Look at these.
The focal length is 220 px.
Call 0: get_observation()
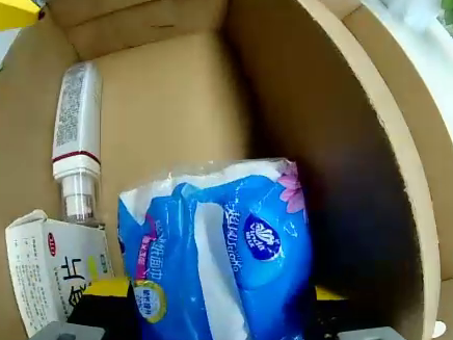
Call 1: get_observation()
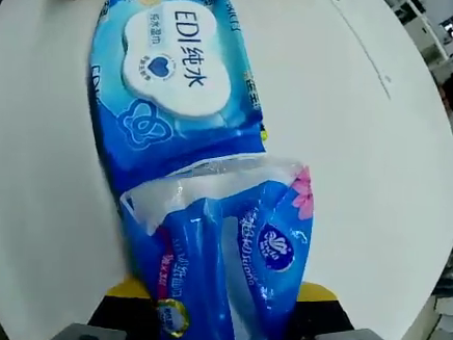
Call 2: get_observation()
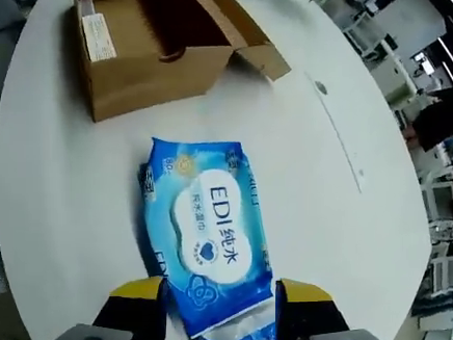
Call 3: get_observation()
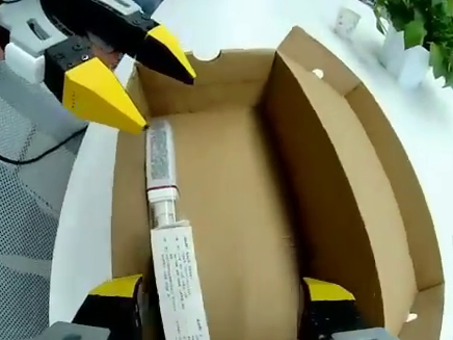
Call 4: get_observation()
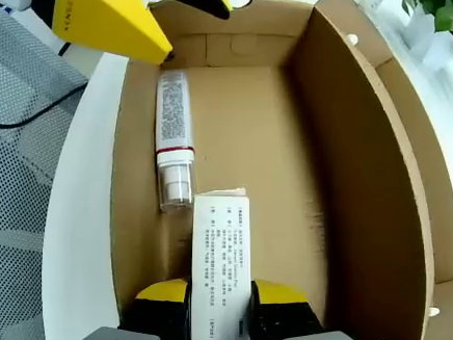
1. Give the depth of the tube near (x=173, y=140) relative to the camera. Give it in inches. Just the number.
6.2
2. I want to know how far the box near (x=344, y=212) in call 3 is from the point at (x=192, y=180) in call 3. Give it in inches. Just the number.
5.8
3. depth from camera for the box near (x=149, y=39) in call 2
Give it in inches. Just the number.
11.1
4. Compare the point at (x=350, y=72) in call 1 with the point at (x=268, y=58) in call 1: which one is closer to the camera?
point at (x=268, y=58) in call 1
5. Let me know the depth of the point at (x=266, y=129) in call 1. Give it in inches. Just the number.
7.5
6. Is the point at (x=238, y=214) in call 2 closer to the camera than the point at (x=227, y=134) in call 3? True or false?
True.
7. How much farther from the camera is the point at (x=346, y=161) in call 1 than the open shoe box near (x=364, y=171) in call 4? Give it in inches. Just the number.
3.4
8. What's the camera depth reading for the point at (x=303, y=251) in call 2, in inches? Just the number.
11.1
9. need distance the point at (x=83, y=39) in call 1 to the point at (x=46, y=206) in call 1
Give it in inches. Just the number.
6.0
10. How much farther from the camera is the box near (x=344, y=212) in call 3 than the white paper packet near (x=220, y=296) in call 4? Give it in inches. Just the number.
2.0
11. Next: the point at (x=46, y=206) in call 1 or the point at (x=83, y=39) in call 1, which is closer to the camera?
point at (x=46, y=206) in call 1
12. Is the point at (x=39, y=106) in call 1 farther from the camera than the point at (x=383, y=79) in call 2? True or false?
False.
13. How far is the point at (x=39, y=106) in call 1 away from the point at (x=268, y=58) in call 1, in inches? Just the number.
8.8
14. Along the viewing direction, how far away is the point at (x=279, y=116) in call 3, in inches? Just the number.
9.2
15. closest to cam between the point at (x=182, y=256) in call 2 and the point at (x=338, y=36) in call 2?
point at (x=182, y=256) in call 2
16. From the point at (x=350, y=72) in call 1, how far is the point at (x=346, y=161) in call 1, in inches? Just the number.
5.8
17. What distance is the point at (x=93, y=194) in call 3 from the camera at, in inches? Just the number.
8.3
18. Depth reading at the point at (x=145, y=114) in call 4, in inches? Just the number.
5.6
